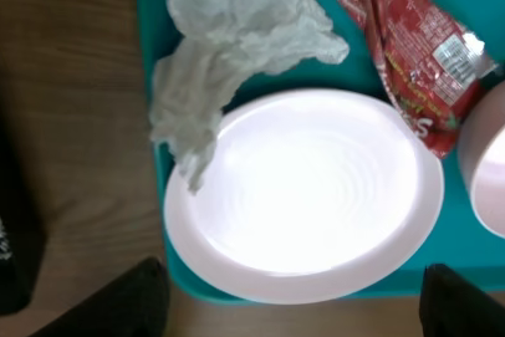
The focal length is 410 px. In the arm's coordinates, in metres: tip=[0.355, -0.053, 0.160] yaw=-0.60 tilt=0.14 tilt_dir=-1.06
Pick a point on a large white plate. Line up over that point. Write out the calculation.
Large white plate: pixel (302, 197)
Going straight down, the gripper lands at: (262, 63)
Gap right in the picture ≈ 0.027 m
Gap up in the picture ≈ -0.107 m
Picture right, in the arm's axes = (cos(yaw), sin(yaw)) = (cos(-0.60), sin(-0.60)) = (0.825, -0.565)
Picture up, in the arm's axes = (-sin(yaw), cos(yaw)) = (0.565, 0.825)
Move = gap right × picture right + gap up × picture up = 0.027 × (0.825, -0.565) + (-0.107) × (0.565, 0.825) = (-0.038, -0.104) m
Target = tip + move = (0.355, -0.053) + (-0.038, -0.104) = (0.317, -0.157) m
Length of the move = √((-0.038)² + (-0.104)²) = 0.111 m
Lined up already (within 0.02 m)? 0.111 ≥ 0.02, so no
